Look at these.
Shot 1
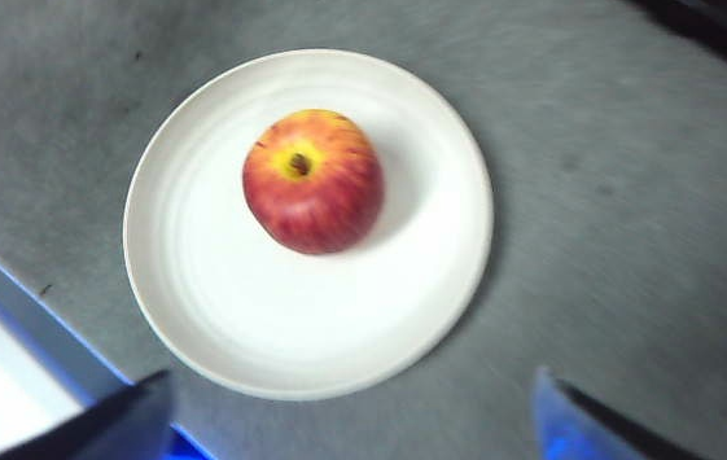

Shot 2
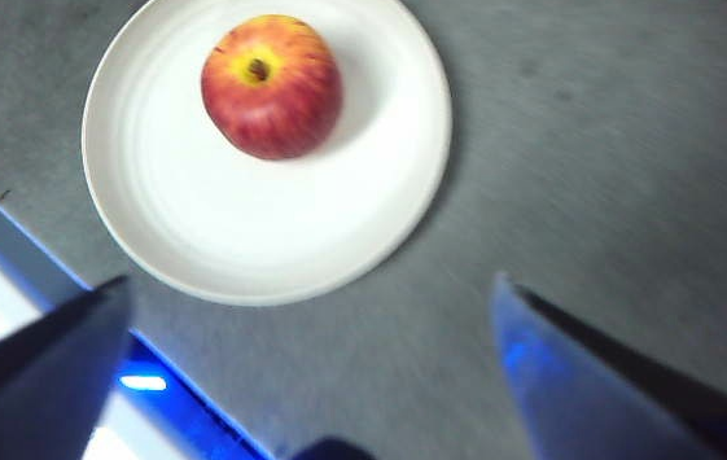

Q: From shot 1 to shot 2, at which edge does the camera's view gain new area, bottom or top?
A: bottom
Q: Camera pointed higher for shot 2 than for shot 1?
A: no
